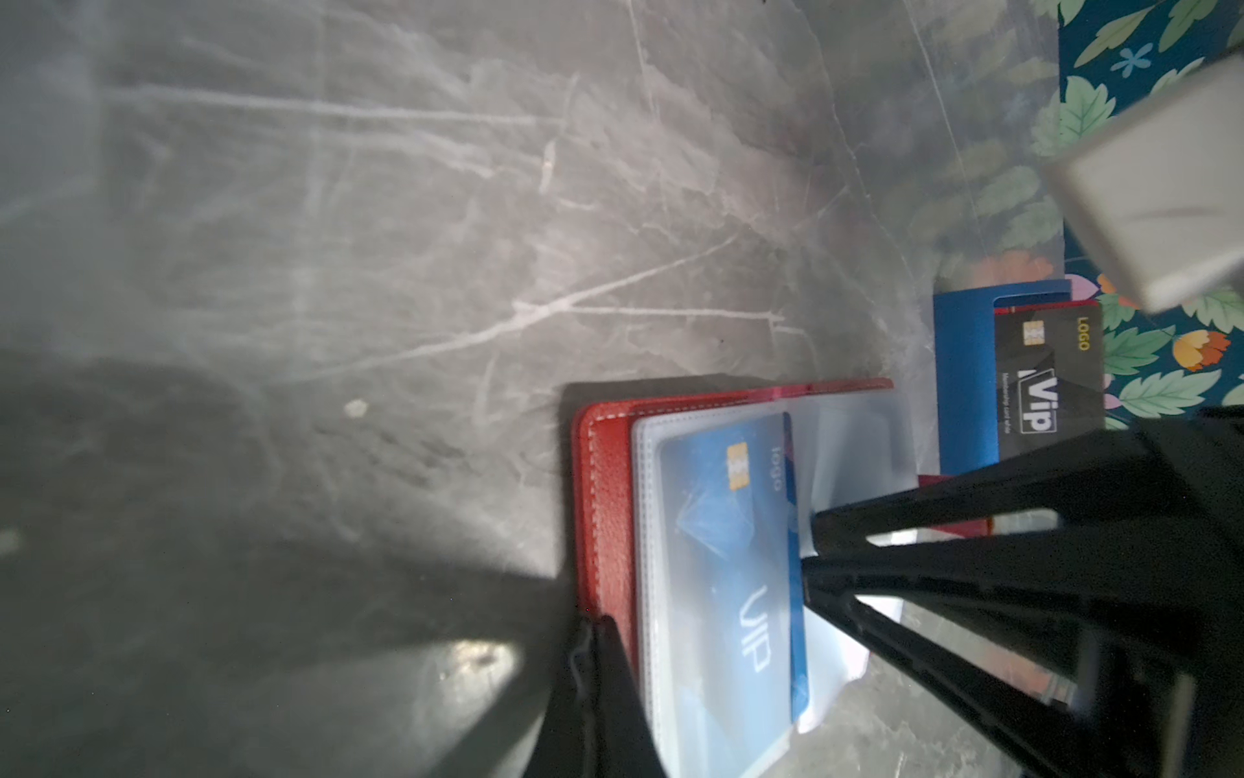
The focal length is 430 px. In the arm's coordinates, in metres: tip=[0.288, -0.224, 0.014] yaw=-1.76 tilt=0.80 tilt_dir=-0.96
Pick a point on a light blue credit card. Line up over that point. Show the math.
Light blue credit card: at (727, 552)
Going straight down, the gripper lands at: (598, 628)
Error right in the image ≈ 0.030 m
Error up in the image ≈ 0.013 m
Image right, in the arm's axes = (cos(yaw), sin(yaw)) = (cos(-1.76), sin(-1.76)) = (-0.188, -0.982)
Image up, in the arm's axes = (-sin(yaw), cos(yaw)) = (0.982, -0.188)
Move = error right × image right + error up × image up = 0.030 × (-0.188, -0.982) + 0.013 × (0.982, -0.188) = (0.007, -0.032) m
Goal = tip + move = (0.288, -0.224) + (0.007, -0.032) = (0.295, -0.256) m
Distance to move = √(0.007² + (-0.032)²) = 0.033 m
Already lined up (within 0.02 m)? 0.033 ≥ 0.02, so no
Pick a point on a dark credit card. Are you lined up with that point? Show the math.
Dark credit card: at (1051, 377)
Going straight down, the gripper lands at: (598, 628)
Error right in the image ≈ 0.250 m
Error up in the image ≈ 0.063 m
Image right, in the arm's axes = (cos(yaw), sin(yaw)) = (cos(-1.76), sin(-1.76)) = (-0.188, -0.982)
Image up, in the arm's axes = (-sin(yaw), cos(yaw)) = (0.982, -0.188)
Move = error right × image right + error up × image up = 0.250 × (-0.188, -0.982) + 0.063 × (0.982, -0.188) = (0.015, -0.257) m
Goal = tip + move = (0.288, -0.224) + (0.015, -0.257) = (0.303, -0.481) m
Distance to move = √(0.015² + (-0.257)²) = 0.257 m
Lined up (within 0.02 m)? 0.257 ≥ 0.02, so no
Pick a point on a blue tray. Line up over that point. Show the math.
Blue tray: at (963, 377)
Going straight down, the gripper lands at: (598, 628)
Error right in the image ≈ 0.224 m
Error up in the image ≈ 0.064 m
Image right, in the arm's axes = (cos(yaw), sin(yaw)) = (cos(-1.76), sin(-1.76)) = (-0.188, -0.982)
Image up, in the arm's axes = (-sin(yaw), cos(yaw)) = (0.982, -0.188)
Move = error right × image right + error up × image up = 0.224 × (-0.188, -0.982) + 0.064 × (0.982, -0.188) = (0.021, -0.232) m
Goal = tip + move = (0.288, -0.224) + (0.021, -0.232) = (0.309, -0.456) m
Distance to move = √(0.021² + (-0.232)²) = 0.233 m
Already lined up (within 0.02 m)? 0.233 ≥ 0.02, so no
